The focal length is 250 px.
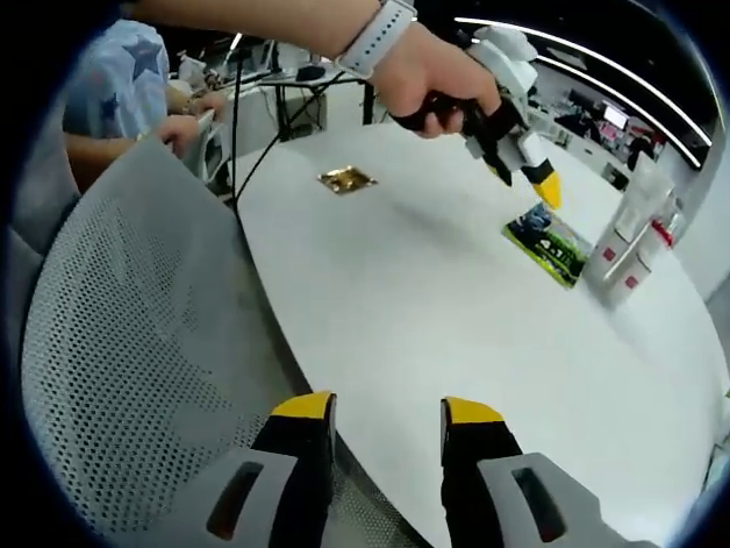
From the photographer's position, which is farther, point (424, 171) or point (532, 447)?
point (424, 171)

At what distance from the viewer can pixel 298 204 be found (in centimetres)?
29.3

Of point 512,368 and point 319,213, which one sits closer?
point 512,368

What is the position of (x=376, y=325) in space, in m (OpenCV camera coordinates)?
(0.008, 0.040, 0.189)

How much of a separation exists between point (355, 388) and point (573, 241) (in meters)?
0.355

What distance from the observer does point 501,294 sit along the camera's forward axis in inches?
8.21

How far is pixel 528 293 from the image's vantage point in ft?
0.688

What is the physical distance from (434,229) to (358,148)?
0.252m

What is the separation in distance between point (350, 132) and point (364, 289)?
1.385 ft

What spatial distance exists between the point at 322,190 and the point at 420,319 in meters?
0.216

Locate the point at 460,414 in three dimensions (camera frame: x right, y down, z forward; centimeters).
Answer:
(3.8, 5.6, 8.1)

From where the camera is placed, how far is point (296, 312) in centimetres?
19.5

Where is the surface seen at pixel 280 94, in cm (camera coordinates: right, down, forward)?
(-50.2, -103.1, 108.0)

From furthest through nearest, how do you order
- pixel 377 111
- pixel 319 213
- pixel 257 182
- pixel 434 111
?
1. pixel 377 111
2. pixel 257 182
3. pixel 319 213
4. pixel 434 111

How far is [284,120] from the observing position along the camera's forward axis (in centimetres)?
128.8

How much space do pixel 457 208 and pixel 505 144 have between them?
125mm

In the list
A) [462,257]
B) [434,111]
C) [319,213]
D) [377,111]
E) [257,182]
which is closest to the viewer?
[434,111]

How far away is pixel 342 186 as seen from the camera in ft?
1.043

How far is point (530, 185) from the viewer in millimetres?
372

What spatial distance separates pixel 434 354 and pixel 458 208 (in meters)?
0.202

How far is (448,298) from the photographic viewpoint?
0.206 m

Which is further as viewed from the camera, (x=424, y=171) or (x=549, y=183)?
(x=424, y=171)

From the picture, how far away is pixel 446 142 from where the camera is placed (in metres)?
0.467
